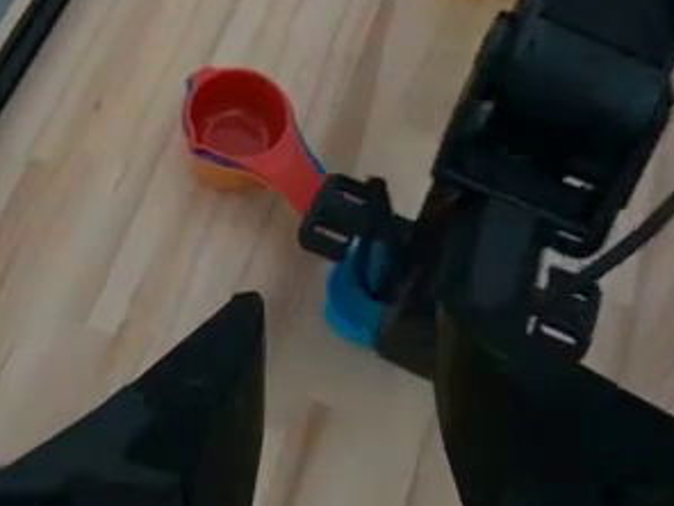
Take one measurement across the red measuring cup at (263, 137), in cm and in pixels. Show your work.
Physical span ≈ 9.6 cm
Opposite edges: (183, 113), (309, 151)
Apparent span = √((309 - 183)² + (151 - 113)²) = 132 px
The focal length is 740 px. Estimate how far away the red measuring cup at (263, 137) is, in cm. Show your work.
Depth = focal length · physical span / apparent span = 740 · 9.6 / 132 = 53.8 cm
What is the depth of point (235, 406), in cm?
7.6
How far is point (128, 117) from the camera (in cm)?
59.0
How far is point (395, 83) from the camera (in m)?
0.638
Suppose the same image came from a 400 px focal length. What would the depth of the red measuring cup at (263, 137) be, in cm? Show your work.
Depth = focal length · physical span / apparent span = 400 · 9.6 / 132 = 29.1 cm
